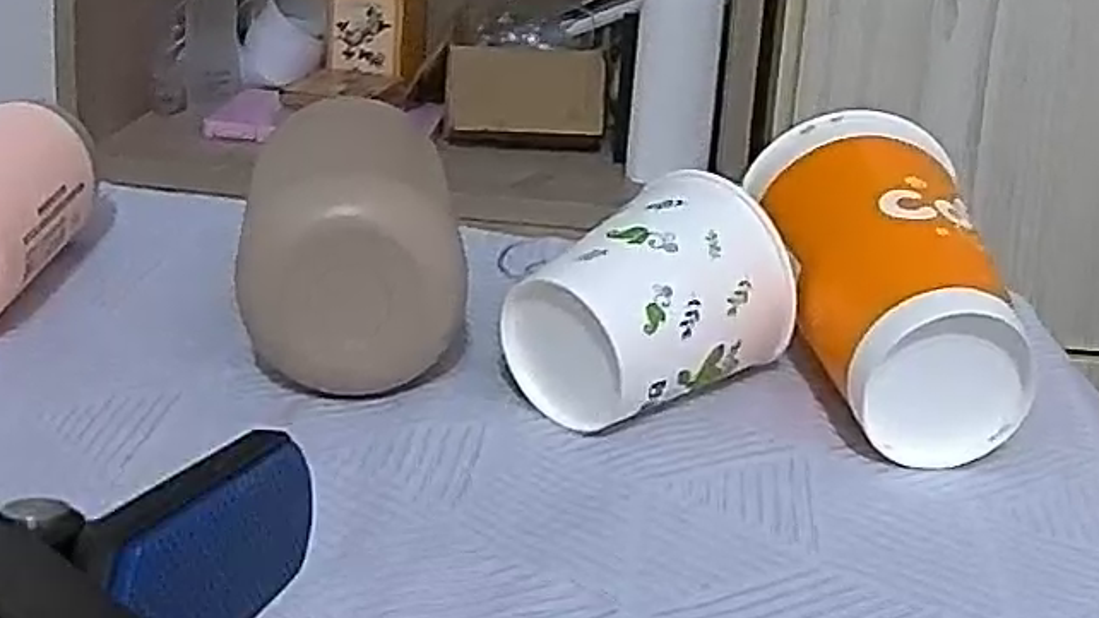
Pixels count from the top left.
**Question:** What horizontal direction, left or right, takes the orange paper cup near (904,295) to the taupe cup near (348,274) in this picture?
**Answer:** left

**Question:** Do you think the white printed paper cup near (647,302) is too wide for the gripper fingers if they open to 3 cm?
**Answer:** yes

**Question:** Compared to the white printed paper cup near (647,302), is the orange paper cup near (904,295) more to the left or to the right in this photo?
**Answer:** right

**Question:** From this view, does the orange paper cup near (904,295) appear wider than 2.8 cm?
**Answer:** yes

